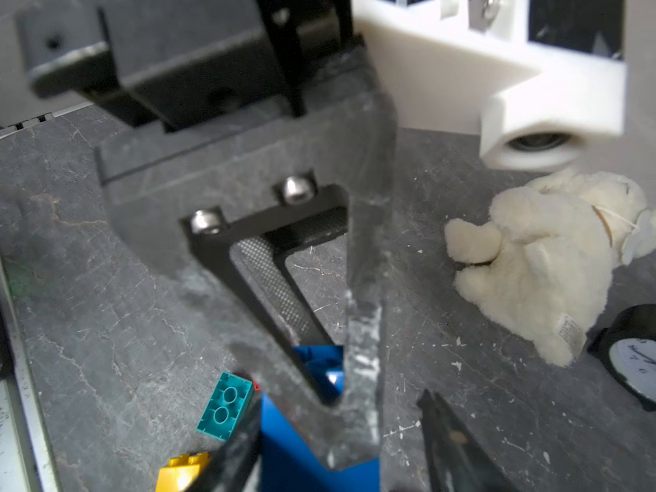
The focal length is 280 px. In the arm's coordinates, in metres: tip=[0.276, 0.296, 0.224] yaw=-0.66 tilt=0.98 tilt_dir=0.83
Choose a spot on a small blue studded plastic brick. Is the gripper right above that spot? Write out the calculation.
Small blue studded plastic brick: at (234, 390)
Spot straight below the gripper: (356, 403)
Offset right in the picture ~ -0.096 m
Offset up in the picture ~ 0.014 m
Picture right, in the arm's axes = (cos(yaw), sin(yaw)) = (cos(-0.66), sin(-0.66)) = (0.790, -0.613)
Picture up, in the arm's axes = (-sin(yaw), cos(yaw)) = (0.613, 0.790)
Move = offset right * picture right + offset up * picture up = -0.096 * (0.790, -0.613) + 0.014 * (0.613, 0.790) = (-0.067, 0.070) m
New position = tip + move = (0.276, 0.296) + (-0.067, 0.070) = (0.209, 0.366) m
Length of the move = sqrt((-0.067)**2 + 0.070**2) = 0.097 m
Lined up (within 0.02 m)? 0.097 >= 0.02, so no
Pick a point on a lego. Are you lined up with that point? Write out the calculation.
Lego: at (185, 467)
Spot straight below the gripper: (356, 403)
Offset right in the picture ~ -0.118 m
Offset up in the picture ~ -0.039 m
Picture right, in the arm's axes = (cos(yaw), sin(yaw)) = (cos(-0.66), sin(-0.66)) = (0.790, -0.613)
Picture up, in the arm's axes = (-sin(yaw), cos(yaw)) = (0.613, 0.790)
Move = offset right * picture right + offset up * picture up = -0.118 * (0.790, -0.613) + (-0.039) * (0.613, 0.790) = (-0.117, 0.042) m
New position = tip + move = (0.276, 0.296) + (-0.117, 0.042) = (0.159, 0.338) m
Length of the move = sqrt((-0.117)**2 + 0.042**2) = 0.124 m
Lined up (within 0.02 m)? 0.124 >= 0.02, so no
